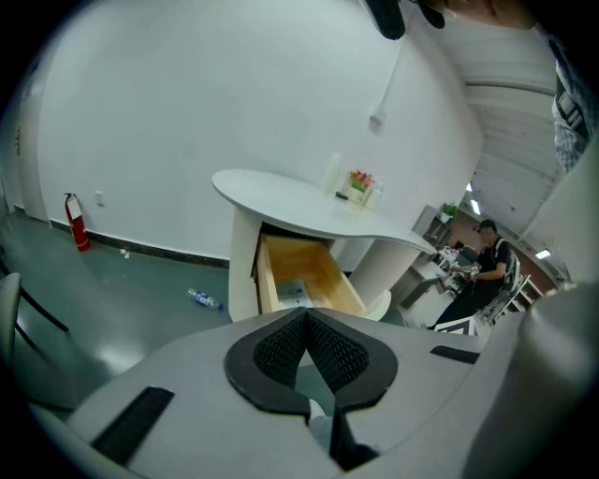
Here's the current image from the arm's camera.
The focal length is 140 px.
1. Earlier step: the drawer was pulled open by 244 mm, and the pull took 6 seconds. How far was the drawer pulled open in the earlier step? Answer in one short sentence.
The drawer was pulled open by 244 mm.
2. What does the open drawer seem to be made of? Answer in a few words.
Light-coloured wood
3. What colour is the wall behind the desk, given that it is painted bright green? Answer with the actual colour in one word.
White
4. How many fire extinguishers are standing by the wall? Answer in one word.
One
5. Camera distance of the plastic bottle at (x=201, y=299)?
68.1 centimetres.
